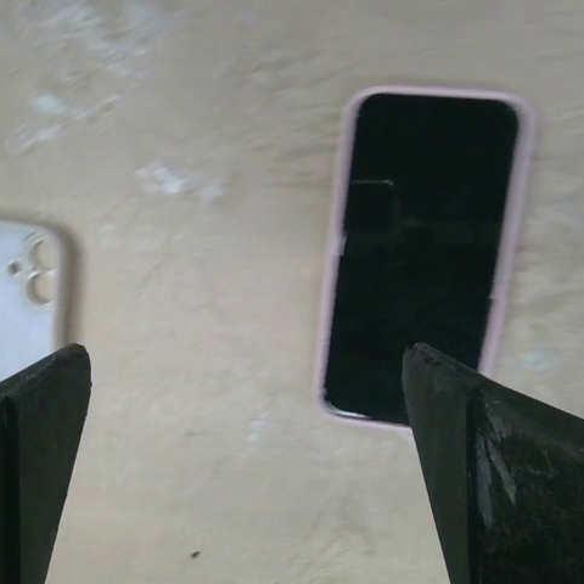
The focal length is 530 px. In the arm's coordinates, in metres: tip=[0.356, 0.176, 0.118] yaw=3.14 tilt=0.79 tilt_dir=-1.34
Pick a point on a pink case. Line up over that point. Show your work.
Pink case: at (437, 91)
Spot straight below the gripper: (300, 301)
Error right in the image: about 0.059 m
Error up in the image: about 0.091 m
Image right, in the arm's axes = (cos(yaw), sin(yaw)) = (cos(3.14), sin(3.14)) = (-1.000, 0.002)
Image up, in the arm's axes = (-sin(yaw), cos(yaw)) = (-0.002, -1.000)
Move = error right * image right + error up * image up = 0.059 * (-1.000, 0.002) + 0.091 * (-0.002, -1.000) = (-0.059, -0.091) m
Target = tip + move = (0.356, 0.176) + (-0.059, -0.091) = (0.297, 0.085) m
Distance to move = sqrt((-0.059)^2 + (-0.091)^2) = 0.108 m
Lined up to begin with (within 0.02 m)? 0.108 >= 0.02, so no
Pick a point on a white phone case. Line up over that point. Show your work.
White phone case: at (0, 309)
Spot straight below the gripper: (300, 301)
Error right in the image: about -0.164 m
Error up in the image: about -0.008 m
Image right, in the arm's axes = (cos(yaw), sin(yaw)) = (cos(3.14), sin(3.14)) = (-1.000, 0.002)
Image up, in the arm's axes = (-sin(yaw), cos(yaw)) = (-0.002, -1.000)
Move = error right * image right + error up * image up = -0.164 * (-1.000, 0.002) + (-0.008) * (-0.002, -1.000) = (0.164, 0.008) m
Target = tip + move = (0.356, 0.176) + (0.164, 0.008) = (0.520, 0.184) m
Distance to move = sqrt(0.164^2 + 0.008^2) = 0.164 m
Lined up to begin with (within 0.02 m)? 0.164 >= 0.02, so no
